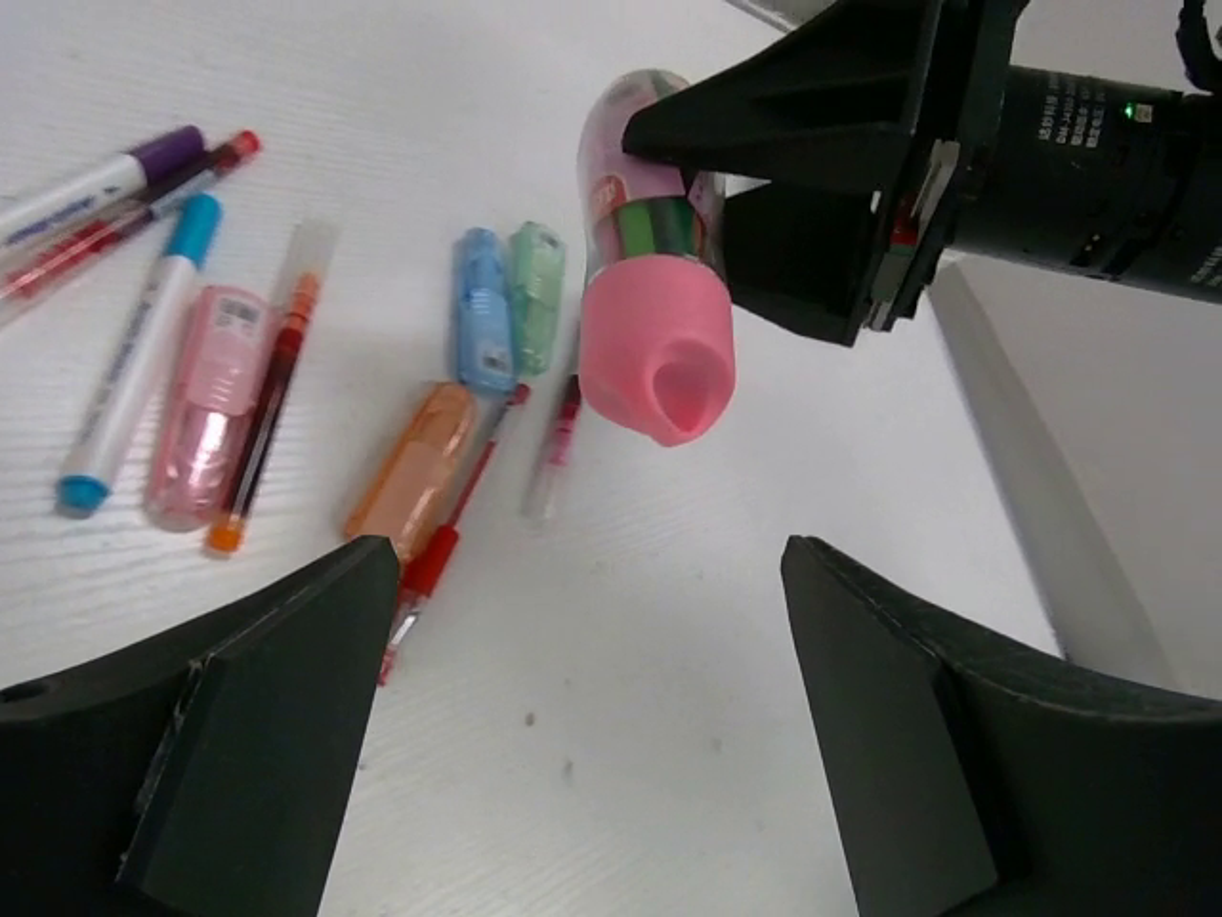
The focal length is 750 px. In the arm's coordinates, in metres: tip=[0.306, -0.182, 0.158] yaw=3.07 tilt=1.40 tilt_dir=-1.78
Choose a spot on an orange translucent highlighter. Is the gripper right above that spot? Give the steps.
Orange translucent highlighter: at (401, 507)
Spot straight below the gripper: (315, 669)
Offset right in the image: about 0.017 m
Offset up in the image: about 0.060 m
Image right, in the arm's axes = (cos(yaw), sin(yaw)) = (cos(3.07), sin(3.07)) = (-0.997, 0.072)
Image up, in the arm's axes = (-sin(yaw), cos(yaw)) = (-0.072, -0.997)
Move = offset right * image right + offset up * image up = 0.017 * (-0.997, 0.072) + 0.060 * (-0.072, -0.997) = (-0.021, -0.059) m
Goal = tip + move = (0.306, -0.182) + (-0.021, -0.059) = (0.285, -0.241) m
Distance to move = sqrt((-0.021)^2 + (-0.059)^2) = 0.063 m
Lined up (within 0.02 m)? 0.063 >= 0.02, so no
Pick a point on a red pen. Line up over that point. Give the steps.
Red pen: at (422, 574)
Spot straight below the gripper: (315, 669)
Offset right in the image: about 0.030 m
Offset up in the image: about 0.038 m
Image right, in the arm's axes = (cos(yaw), sin(yaw)) = (cos(3.07), sin(3.07)) = (-0.997, 0.072)
Image up, in the arm's axes = (-sin(yaw), cos(yaw)) = (-0.072, -0.997)
Move = offset right * image right + offset up * image up = 0.030 * (-0.997, 0.072) + 0.038 * (-0.072, -0.997) = (-0.033, -0.036) m
Goal = tip + move = (0.306, -0.182) + (-0.033, -0.036) = (0.273, -0.218) m
Distance to move = sqrt((-0.033)^2 + (-0.036)^2) = 0.049 m
Lined up before the move (within 0.02 m)? 0.049 >= 0.02, so no
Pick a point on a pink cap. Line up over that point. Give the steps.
Pink cap: at (655, 371)
Spot straight below the gripper: (315, 669)
Offset right in the image: about 0.020 m
Offset up in the image: about 0.052 m
Image right, in the arm's axes = (cos(yaw), sin(yaw)) = (cos(3.07), sin(3.07)) = (-0.997, 0.072)
Image up, in the arm's axes = (-sin(yaw), cos(yaw)) = (-0.072, -0.997)
Move = offset right * image right + offset up * image up = 0.020 * (-0.997, 0.072) + 0.052 * (-0.072, -0.997) = (-0.024, -0.050) m
Goal = tip + move = (0.306, -0.182) + (-0.024, -0.050) = (0.282, -0.232) m
Distance to move = sqrt((-0.024)^2 + (-0.050)^2) = 0.055 m
Lined up before the move (within 0.02 m)? 0.055 >= 0.02, so no
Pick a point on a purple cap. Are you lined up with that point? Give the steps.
Purple cap: at (176, 148)
Spot straight below the gripper: (315, 669)
Offset right in the image: about -0.087 m
Offset up in the image: about 0.171 m
Image right, in the arm's axes = (cos(yaw), sin(yaw)) = (cos(3.07), sin(3.07)) = (-0.997, 0.072)
Image up, in the arm's axes = (-sin(yaw), cos(yaw)) = (-0.072, -0.997)
Move = offset right * image right + offset up * image up = -0.087 * (-0.997, 0.072) + 0.171 * (-0.072, -0.997) = (0.074, -0.177) m
Goal = tip + move = (0.306, -0.182) + (0.074, -0.177) = (0.380, -0.359) m
Distance to move = sqrt(0.074^2 + (-0.177)^2) = 0.192 m
Lined up (within 0.02 m)? 0.192 >= 0.02, so no
